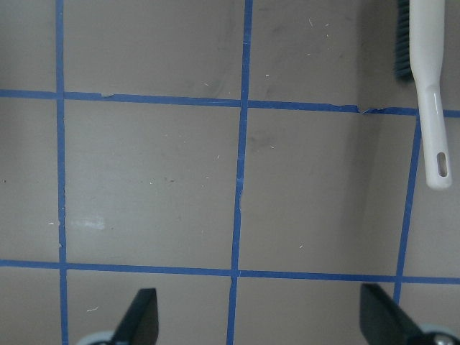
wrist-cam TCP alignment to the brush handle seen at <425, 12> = right 207 mm and up 218 mm
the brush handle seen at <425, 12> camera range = 378 mm
